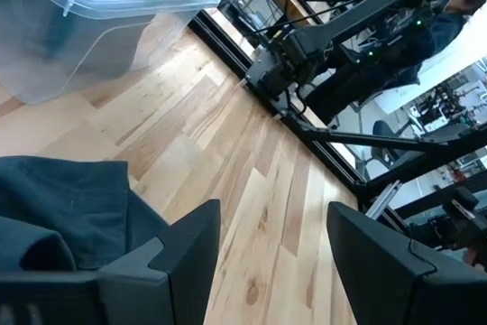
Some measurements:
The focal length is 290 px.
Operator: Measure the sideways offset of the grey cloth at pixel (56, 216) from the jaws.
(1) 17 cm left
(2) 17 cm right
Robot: 1
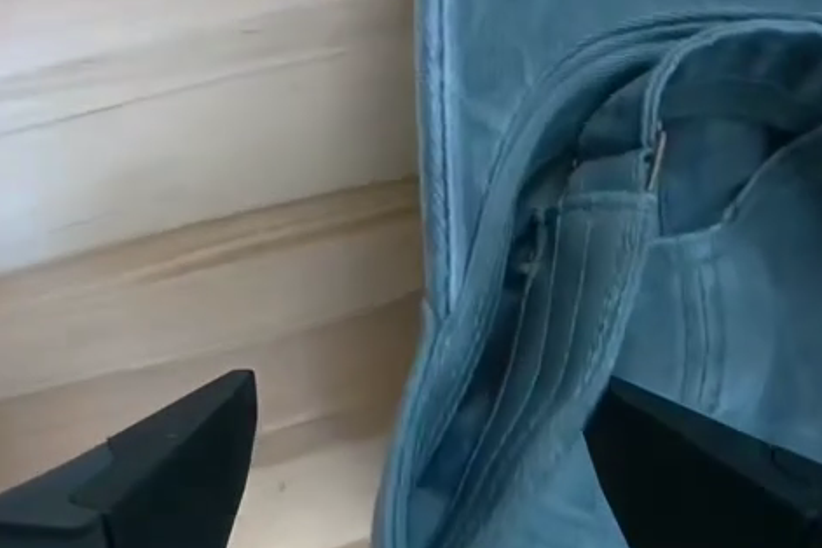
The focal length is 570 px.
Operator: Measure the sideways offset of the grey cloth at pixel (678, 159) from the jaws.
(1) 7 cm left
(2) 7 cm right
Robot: 2
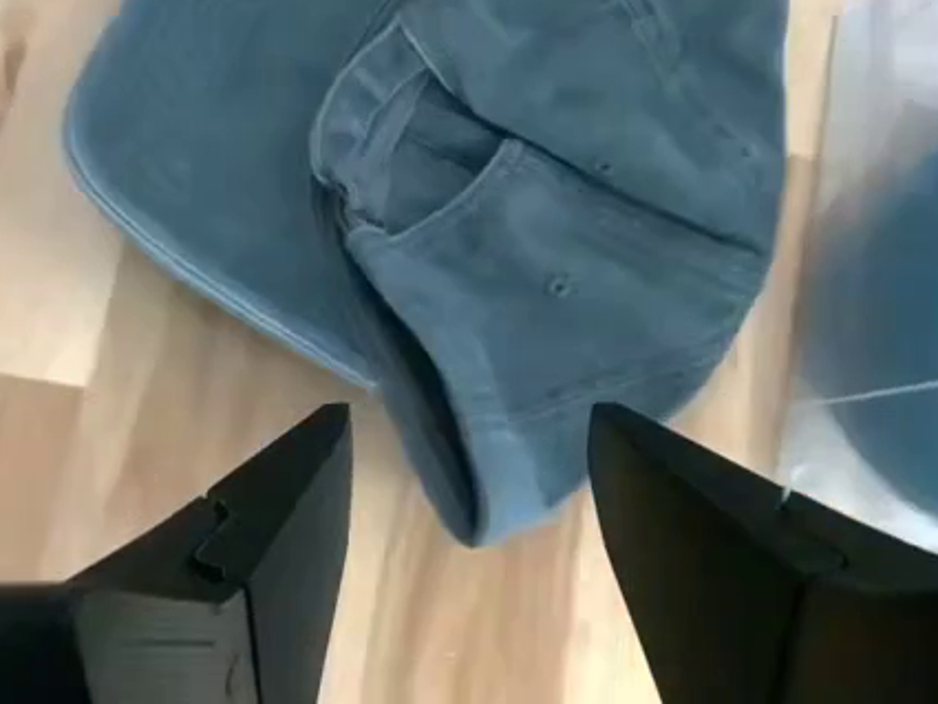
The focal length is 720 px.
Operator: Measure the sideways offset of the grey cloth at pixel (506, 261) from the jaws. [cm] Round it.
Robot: 2 cm right
